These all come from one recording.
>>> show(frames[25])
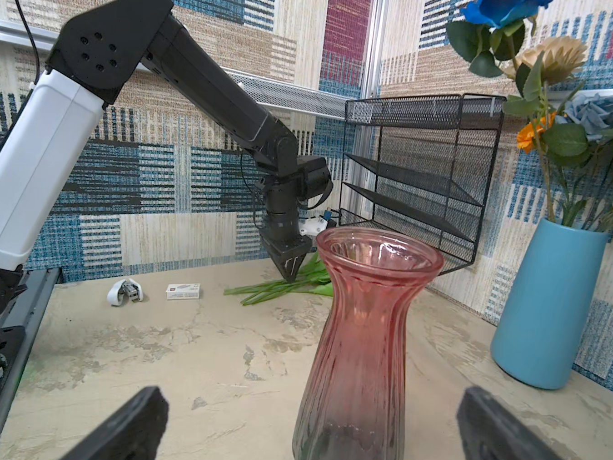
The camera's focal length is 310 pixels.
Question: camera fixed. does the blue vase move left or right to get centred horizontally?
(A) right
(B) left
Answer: (B) left

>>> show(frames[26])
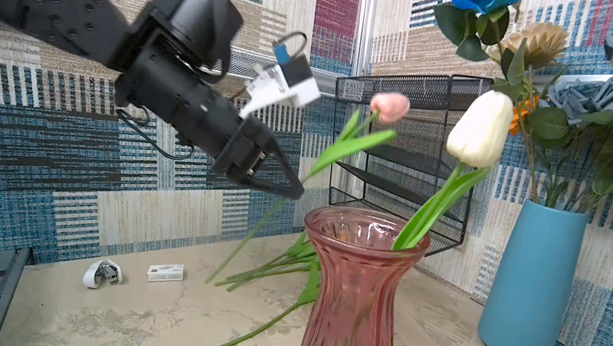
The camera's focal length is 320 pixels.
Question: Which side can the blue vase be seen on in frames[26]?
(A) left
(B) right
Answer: (B) right

